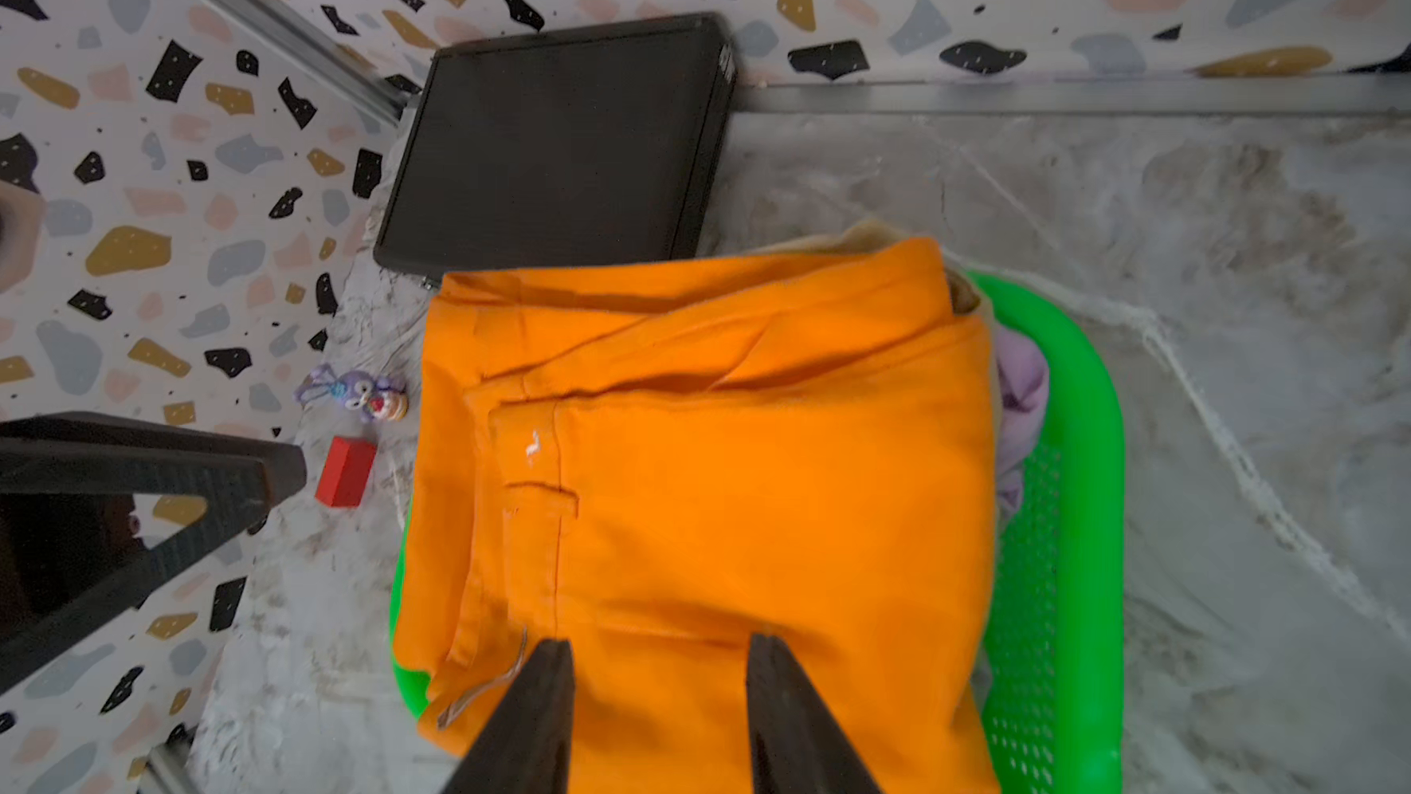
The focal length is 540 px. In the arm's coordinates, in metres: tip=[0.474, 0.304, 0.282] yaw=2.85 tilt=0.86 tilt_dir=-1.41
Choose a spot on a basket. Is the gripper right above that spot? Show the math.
Basket: at (1052, 711)
Going straight down, the gripper lands at: (820, 591)
Offset right in the picture ≈ 0.077 m
Offset up in the picture ≈ -0.042 m
Picture right, in the arm's axes = (cos(yaw), sin(yaw)) = (cos(2.85), sin(2.85)) = (-0.958, 0.287)
Picture up, in the arm's axes = (-sin(yaw), cos(yaw)) = (-0.287, -0.958)
Move = offset right · picture right + offset up · picture up = 0.077 · (-0.958, 0.287) + (-0.042) · (-0.287, -0.958) = (-0.062, 0.062) m
Goal = tip + move = (0.474, 0.304) + (-0.062, 0.062) = (0.412, 0.366) m
Length of the move = √((-0.062)² + 0.062²) = 0.088 m
Lined up (within 0.02 m)? 0.088 ≥ 0.02, so no
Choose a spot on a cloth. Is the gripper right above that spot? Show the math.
Cloth: at (707, 449)
Going straight down, the gripper lands at: (820, 591)
Offset right in the picture ≈ -0.043 m
Offset up in the picture ≈ 0.053 m
Picture right, in the arm's axes = (cos(yaw), sin(yaw)) = (cos(2.85), sin(2.85)) = (-0.958, 0.287)
Picture up, in the arm's axes = (-sin(yaw), cos(yaw)) = (-0.287, -0.958)
Move = offset right · picture right + offset up · picture up = -0.043 · (-0.958, 0.287) + 0.053 · (-0.287, -0.958) = (0.026, -0.063) m
Goal = tip + move = (0.474, 0.304) + (0.026, -0.063) = (0.500, 0.241) m
Length of the move = √(0.026² + (-0.063)²) = 0.068 m
Lined up (within 0.02 m)? 0.068 ≥ 0.02, so no
